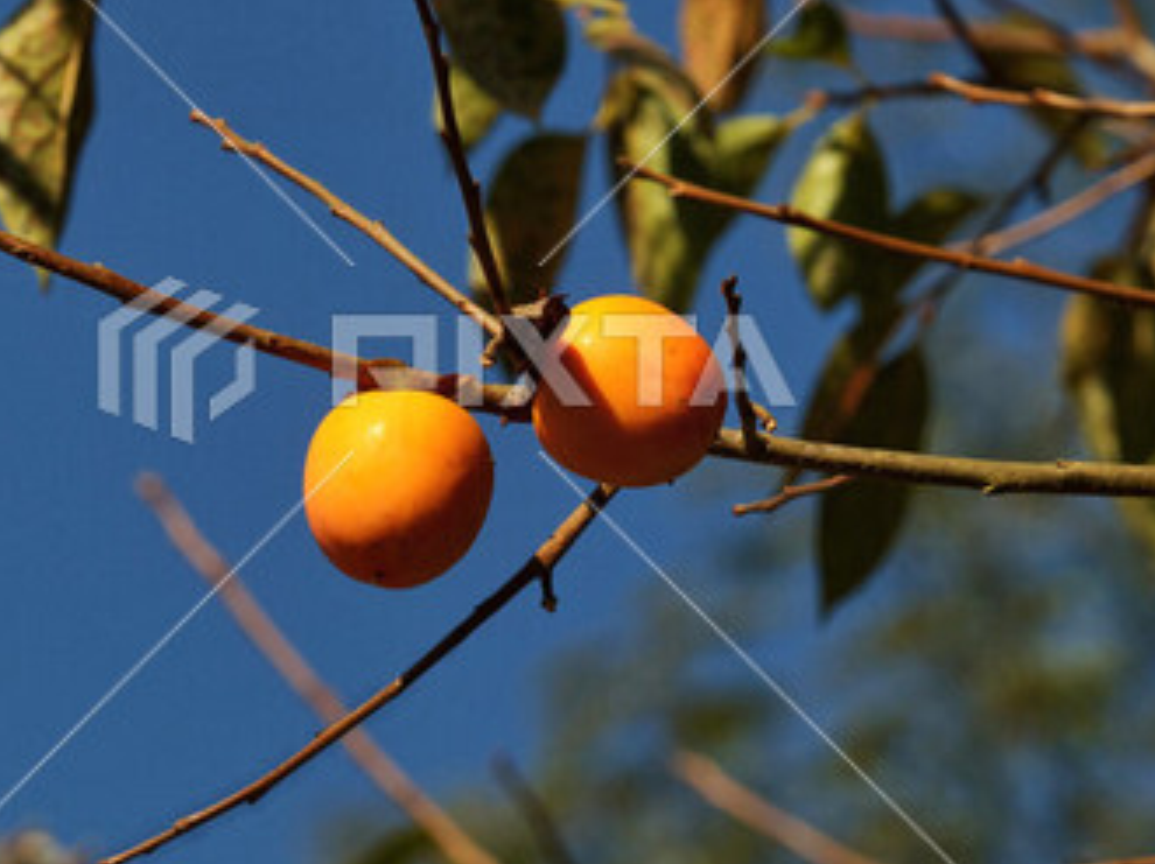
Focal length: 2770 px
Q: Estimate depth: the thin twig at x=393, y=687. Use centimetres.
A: 86.1 cm
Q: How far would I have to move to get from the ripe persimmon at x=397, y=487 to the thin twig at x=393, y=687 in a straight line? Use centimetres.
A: 6.3 cm
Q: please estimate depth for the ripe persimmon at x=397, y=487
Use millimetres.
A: 875 mm
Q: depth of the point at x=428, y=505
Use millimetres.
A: 880 mm
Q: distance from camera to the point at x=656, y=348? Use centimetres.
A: 85.9 cm
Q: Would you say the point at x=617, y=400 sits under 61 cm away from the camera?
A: No
